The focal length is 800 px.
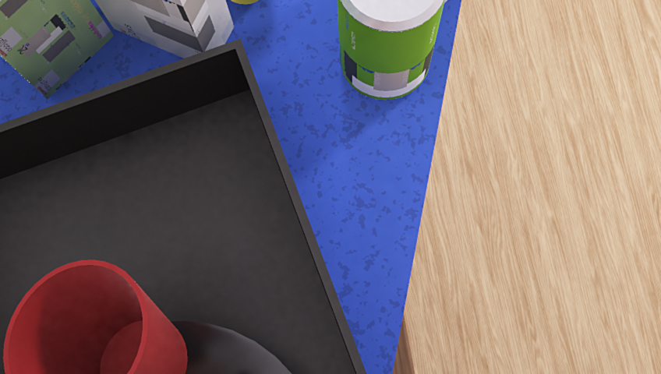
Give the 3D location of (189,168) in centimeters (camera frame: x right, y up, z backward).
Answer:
(-10.0, 1.3, -56.6)

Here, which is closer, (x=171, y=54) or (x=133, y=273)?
(x=133, y=273)

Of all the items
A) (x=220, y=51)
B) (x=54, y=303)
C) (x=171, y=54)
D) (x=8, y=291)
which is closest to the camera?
(x=54, y=303)

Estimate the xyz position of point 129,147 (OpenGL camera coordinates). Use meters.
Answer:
(-0.145, 0.028, -0.572)

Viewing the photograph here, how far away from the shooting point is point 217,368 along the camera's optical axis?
0.521 meters

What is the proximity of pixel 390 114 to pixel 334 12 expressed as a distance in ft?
0.298

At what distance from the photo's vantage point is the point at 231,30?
59.4 cm

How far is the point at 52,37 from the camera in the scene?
0.538 metres

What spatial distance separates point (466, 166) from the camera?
1410 mm

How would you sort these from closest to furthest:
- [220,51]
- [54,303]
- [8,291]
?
1. [54,303]
2. [220,51]
3. [8,291]

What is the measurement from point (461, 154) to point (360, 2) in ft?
3.204

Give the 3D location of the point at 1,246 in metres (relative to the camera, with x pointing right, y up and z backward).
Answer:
(-0.230, -0.042, -0.556)

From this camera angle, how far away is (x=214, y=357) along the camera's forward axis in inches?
20.48

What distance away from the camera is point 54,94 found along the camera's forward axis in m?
0.587

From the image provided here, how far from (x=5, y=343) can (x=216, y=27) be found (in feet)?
0.827

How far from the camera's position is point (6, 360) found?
1.443 ft

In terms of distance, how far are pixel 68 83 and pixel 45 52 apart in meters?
0.048

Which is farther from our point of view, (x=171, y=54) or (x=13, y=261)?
(x=171, y=54)

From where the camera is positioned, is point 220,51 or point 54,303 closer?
point 54,303

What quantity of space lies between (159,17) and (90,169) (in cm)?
12.2

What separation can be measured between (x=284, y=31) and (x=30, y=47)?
7.08 inches

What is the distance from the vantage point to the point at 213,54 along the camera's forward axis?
510 millimetres

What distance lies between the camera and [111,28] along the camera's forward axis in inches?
23.57
